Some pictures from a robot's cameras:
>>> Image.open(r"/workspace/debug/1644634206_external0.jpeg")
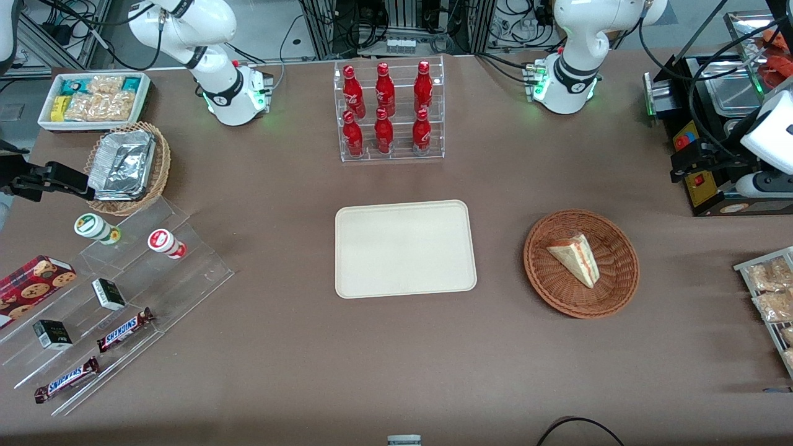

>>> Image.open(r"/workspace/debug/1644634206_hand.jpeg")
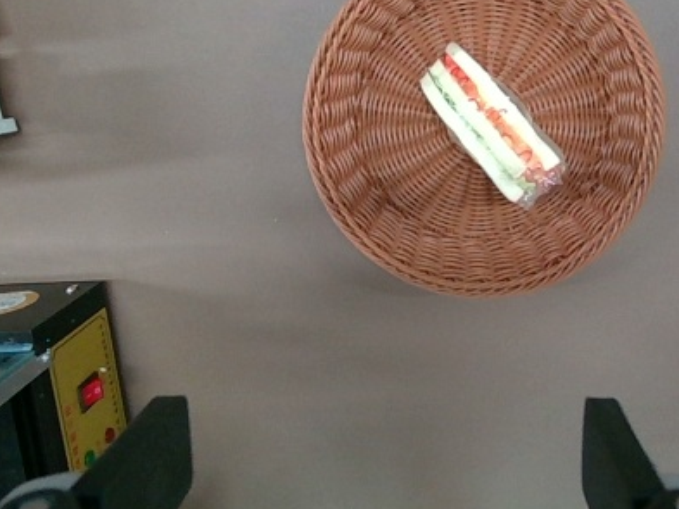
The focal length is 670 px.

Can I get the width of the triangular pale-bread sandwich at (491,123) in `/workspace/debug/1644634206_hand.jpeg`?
Around 2.1 inches

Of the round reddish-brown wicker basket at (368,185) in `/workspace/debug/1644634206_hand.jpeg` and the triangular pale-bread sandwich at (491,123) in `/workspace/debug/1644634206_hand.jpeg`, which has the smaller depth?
The triangular pale-bread sandwich

